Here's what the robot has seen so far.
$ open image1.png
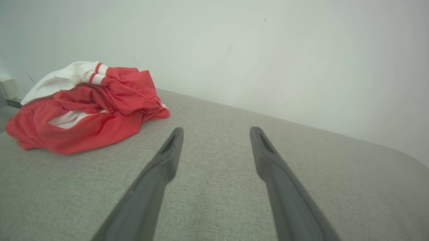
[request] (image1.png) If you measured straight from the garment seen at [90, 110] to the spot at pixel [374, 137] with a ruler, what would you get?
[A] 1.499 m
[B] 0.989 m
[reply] [B] 0.989 m
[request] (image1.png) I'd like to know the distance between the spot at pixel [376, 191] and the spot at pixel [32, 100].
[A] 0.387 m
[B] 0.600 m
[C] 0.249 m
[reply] [B] 0.600 m
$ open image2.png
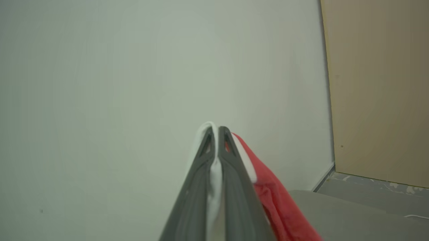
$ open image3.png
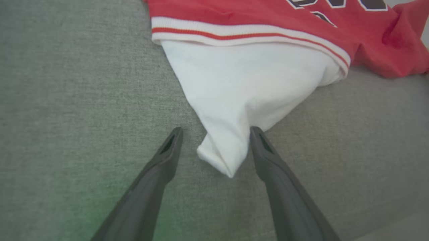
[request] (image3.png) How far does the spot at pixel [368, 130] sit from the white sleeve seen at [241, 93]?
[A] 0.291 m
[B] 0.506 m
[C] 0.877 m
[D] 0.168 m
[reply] [D] 0.168 m
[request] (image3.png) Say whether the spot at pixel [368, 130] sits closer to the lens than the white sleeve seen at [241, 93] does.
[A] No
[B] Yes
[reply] [A] No
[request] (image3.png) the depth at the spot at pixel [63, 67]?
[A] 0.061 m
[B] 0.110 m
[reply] [B] 0.110 m
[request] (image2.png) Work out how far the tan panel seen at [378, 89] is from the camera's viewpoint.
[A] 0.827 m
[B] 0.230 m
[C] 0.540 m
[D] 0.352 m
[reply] [A] 0.827 m
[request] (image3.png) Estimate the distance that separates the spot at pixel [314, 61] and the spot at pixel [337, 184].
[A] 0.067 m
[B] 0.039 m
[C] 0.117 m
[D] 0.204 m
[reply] [C] 0.117 m
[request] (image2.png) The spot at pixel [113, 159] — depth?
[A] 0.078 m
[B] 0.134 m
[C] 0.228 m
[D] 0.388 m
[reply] [D] 0.388 m
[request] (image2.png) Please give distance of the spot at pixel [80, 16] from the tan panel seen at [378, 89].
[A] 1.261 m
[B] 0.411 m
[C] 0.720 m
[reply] [A] 1.261 m
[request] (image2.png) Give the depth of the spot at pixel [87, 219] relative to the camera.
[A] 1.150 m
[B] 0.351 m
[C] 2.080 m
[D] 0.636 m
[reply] [B] 0.351 m
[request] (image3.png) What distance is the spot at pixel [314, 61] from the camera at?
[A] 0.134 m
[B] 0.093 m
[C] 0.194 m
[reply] [A] 0.134 m
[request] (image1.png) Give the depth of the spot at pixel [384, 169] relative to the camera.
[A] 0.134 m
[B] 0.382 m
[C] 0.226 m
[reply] [B] 0.382 m
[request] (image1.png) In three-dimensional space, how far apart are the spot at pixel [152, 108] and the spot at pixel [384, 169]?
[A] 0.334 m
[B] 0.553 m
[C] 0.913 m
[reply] [B] 0.553 m
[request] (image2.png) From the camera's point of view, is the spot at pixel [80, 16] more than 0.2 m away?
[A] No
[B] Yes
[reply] [B] Yes
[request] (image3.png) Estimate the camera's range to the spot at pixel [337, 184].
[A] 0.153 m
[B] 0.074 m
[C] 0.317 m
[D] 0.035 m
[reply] [A] 0.153 m
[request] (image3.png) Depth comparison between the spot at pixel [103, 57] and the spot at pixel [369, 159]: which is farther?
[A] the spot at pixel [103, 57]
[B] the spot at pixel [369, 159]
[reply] [B] the spot at pixel [369, 159]
